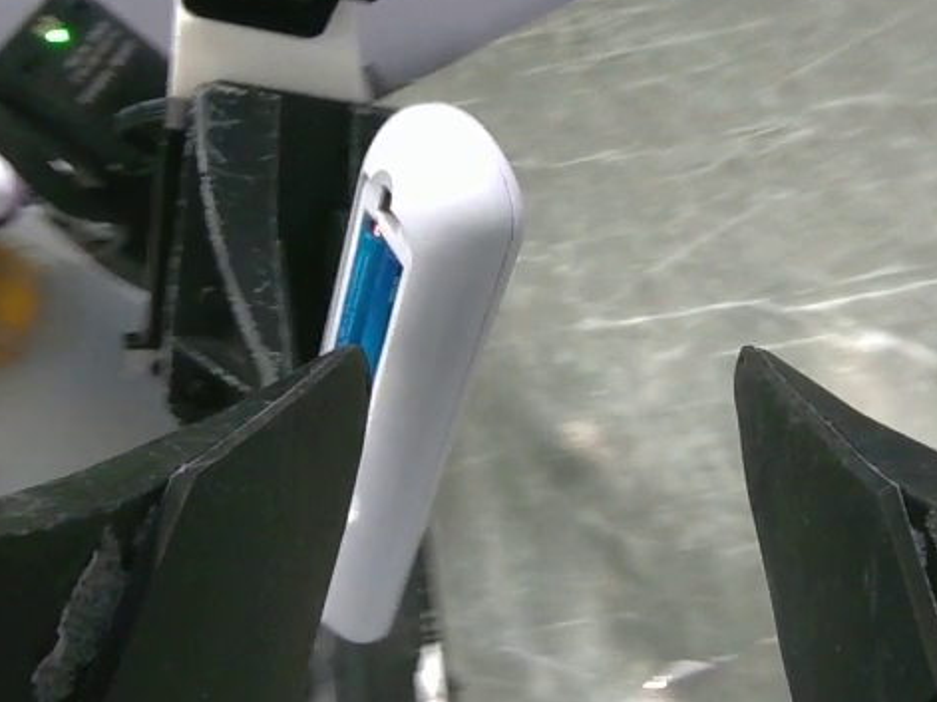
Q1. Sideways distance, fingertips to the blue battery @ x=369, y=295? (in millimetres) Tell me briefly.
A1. Something like 39mm left.

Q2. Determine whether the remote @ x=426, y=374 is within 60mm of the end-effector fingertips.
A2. Yep.

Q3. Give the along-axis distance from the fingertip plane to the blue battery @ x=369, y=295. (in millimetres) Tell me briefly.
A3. Roughly 20mm ahead of the tips.

